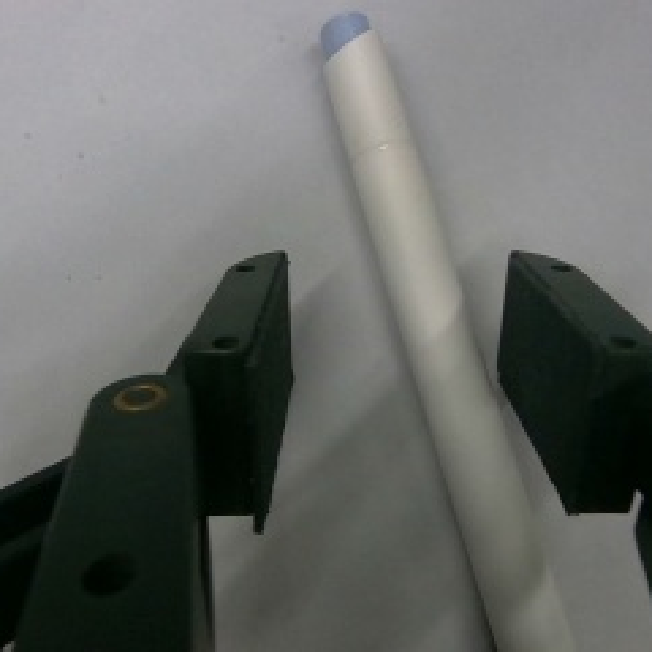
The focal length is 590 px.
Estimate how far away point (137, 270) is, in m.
0.115
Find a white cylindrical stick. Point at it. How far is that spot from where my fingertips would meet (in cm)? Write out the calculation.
Where the fingertips would meet: at (408, 336), depth ≈ 11.2 cm
White cylindrical stick: at (501, 536), depth ≈ 9.6 cm
Ahead = object depth − fingertip depth = 9.6 − 11.2 = -1.6 cm
Right of the fingertips ≈ 1.4 cm
Down from the fingertips ≈ 3.2 cm
Distance = √(ahead² + right² + down²) = √((-1.6)² + 1.4² + 3.2²) = 3.8 cm
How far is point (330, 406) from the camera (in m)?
0.111
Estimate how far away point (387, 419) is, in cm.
11.1
